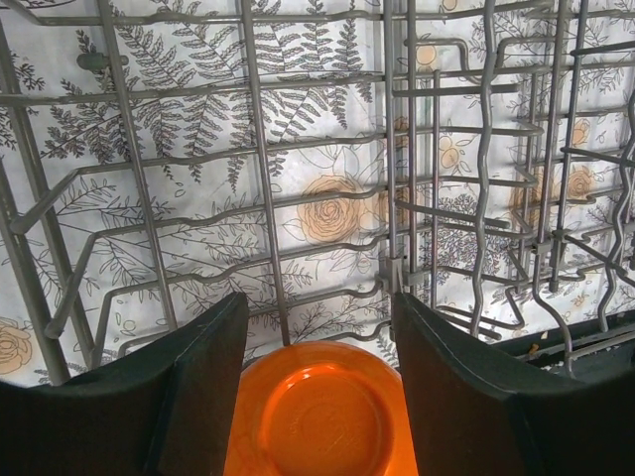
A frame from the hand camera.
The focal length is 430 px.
<question>Could you check which is nearer to the camera, pixel x=333, y=117 or pixel x=75, y=133? Answer in a sentence.</question>
<answer>Between pixel x=333, y=117 and pixel x=75, y=133, the lens is nearest to pixel x=75, y=133.</answer>
<question>Estimate depth: pixel x=35, y=380. Roughly is fine. Answer in a sentence.</question>
<answer>Relative to the camera, pixel x=35, y=380 sits at a depth of 210 mm.</answer>
<question>From the camera, how far is pixel x=330, y=96? Roughly is fine. Answer in a sentence.</question>
<answer>The depth of pixel x=330, y=96 is 219 mm.</answer>
<question>Depth to pixel x=612, y=81, please. Roughly is fine. Answer in a sentence.</question>
<answer>The distance between the lens and pixel x=612, y=81 is 280 mm.</answer>
<question>Given pixel x=431, y=343 and pixel x=216, y=218, return the one farther from the camera. Answer in a sentence.</question>
<answer>Comparing pixel x=216, y=218 and pixel x=431, y=343, the more distant object is pixel x=216, y=218.</answer>
